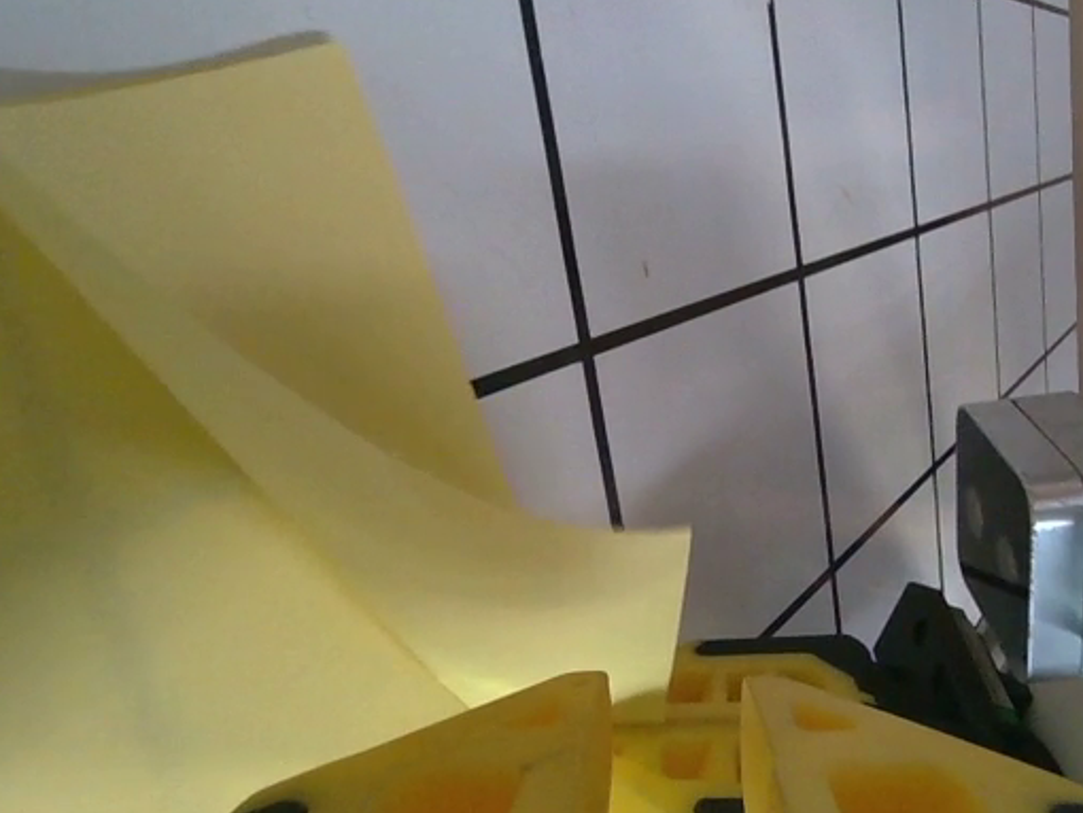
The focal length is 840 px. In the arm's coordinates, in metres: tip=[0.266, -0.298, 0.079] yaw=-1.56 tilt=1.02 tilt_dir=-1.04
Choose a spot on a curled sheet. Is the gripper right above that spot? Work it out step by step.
Curled sheet: at (262, 555)
Where the gripper would land: (321, 618)
Error right in the image ~ -0.010 m
Error up in the image ~ 0.012 m
Image right, in the arm's axes = (cos(yaw), sin(yaw)) = (cos(-1.56), sin(-1.56)) = (0.011, -1.000)
Image up, in the arm's axes = (-sin(yaw), cos(yaw)) = (1.000, 0.011)
Move = error right * image right + error up * image up = -0.010 * (0.011, -1.000) + 0.012 * (1.000, 0.011) = (0.012, 0.010) m
Goal = tip + move = (0.266, -0.298) + (0.012, 0.010) = (0.278, -0.288) m
Length of the move = sqrt(0.012**2 + 0.010**2) = 0.016 m
Lined up (within 0.02 m)? 0.016 < 0.02, so yes
